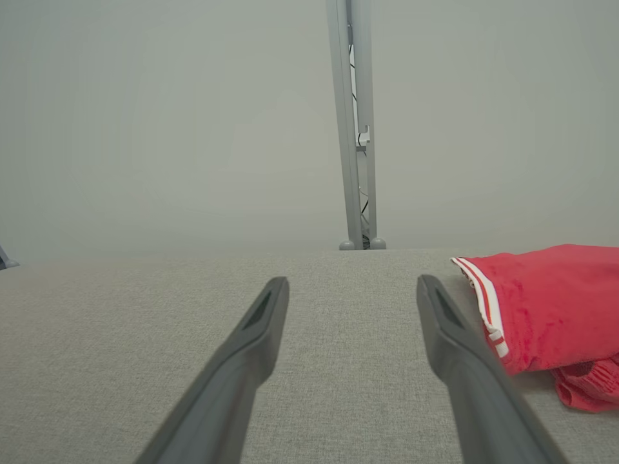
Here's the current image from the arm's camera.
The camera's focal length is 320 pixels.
Comparing how far the surface at <293, 116> and the surface at <615, 368> are from the camera, the farther is the surface at <293, 116>.
The estimated depth of the surface at <111, 275> from the camera is 19.9 in.
In this photo, of the surface at <399, 107> and the surface at <231, 370>, the one closer to the camera is the surface at <231, 370>.
The distance from the surface at <75, 285> to the surface at <111, 275> is 1.9 in.
For the surface at <75, 285> versus the surface at <427, 67>, the deeper object is the surface at <427, 67>.
The direct distance between the surface at <231, 370> and the surface at <615, 368> works out to 10.4 in.
From the surface at <293, 116> to the surface at <427, 67> it is 11.2 in.
